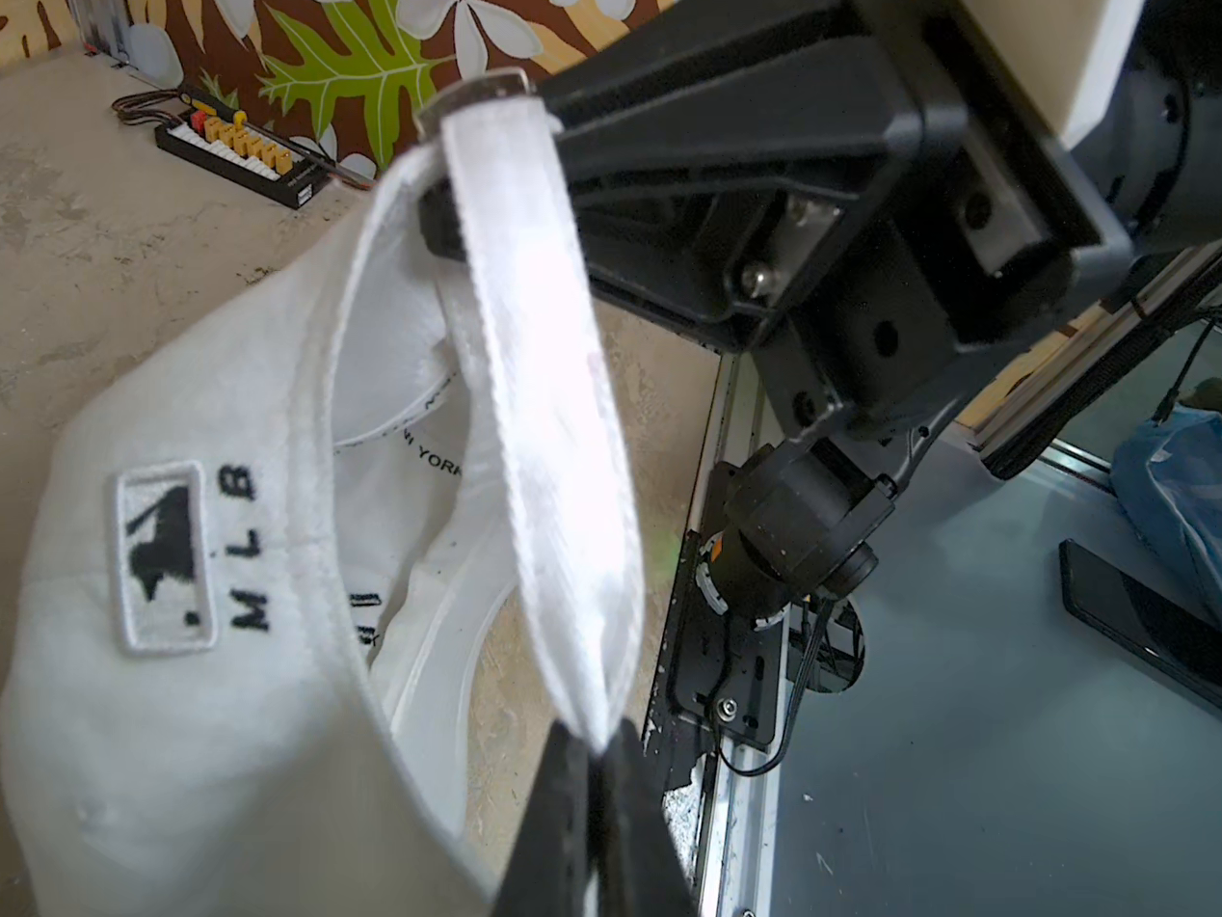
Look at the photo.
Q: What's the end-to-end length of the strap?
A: Maybe 8.8 centimeters.
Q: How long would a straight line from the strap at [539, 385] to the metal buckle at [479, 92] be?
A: Close to 4.8 centimeters.
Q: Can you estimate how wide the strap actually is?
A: Around 1.6 centimeters, I'd say.
